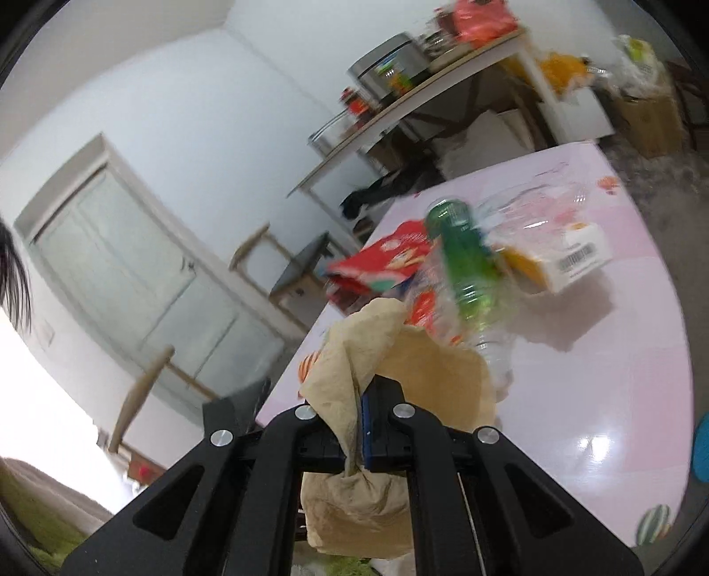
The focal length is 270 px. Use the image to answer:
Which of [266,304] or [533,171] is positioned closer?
[533,171]

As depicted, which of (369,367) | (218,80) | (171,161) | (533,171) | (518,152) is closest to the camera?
(369,367)

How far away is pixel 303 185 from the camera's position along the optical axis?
1.20 m

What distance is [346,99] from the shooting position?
0.76 metres

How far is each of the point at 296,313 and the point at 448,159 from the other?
3.788ft

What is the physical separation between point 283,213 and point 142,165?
105.2cm

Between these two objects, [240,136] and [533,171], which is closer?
[533,171]

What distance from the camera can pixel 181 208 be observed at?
1.38m

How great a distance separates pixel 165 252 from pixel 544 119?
241.6 centimetres

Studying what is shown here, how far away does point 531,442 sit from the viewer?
150 mm

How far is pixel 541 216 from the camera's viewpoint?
0.18 m

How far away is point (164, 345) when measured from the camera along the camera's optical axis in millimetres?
1437

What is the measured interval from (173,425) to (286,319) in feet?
3.36

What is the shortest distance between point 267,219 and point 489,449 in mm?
1787

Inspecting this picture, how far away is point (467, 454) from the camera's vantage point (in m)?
0.07

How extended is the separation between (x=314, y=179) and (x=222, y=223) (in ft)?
2.40

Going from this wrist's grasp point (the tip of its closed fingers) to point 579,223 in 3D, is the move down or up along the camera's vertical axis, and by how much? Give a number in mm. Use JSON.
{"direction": "up", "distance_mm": 93}

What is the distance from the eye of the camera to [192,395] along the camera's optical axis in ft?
4.73

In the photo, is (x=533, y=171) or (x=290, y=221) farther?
(x=290, y=221)

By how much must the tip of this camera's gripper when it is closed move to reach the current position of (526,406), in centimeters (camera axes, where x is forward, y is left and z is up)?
(4.5, -14.1, -5.6)

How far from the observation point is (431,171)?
1156mm

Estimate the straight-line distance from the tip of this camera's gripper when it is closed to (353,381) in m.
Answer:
0.03

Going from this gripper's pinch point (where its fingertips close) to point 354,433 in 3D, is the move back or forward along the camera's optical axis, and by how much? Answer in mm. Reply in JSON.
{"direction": "back", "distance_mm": 49}

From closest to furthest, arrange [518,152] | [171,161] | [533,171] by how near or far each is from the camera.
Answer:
[533,171]
[518,152]
[171,161]

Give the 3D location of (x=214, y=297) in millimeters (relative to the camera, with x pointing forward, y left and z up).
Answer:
(1663, 916, -24)

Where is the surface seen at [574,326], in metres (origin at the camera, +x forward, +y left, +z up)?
(0.184, -0.201, -0.030)

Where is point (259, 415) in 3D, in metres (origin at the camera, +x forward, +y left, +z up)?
(0.453, 0.171, -0.228)
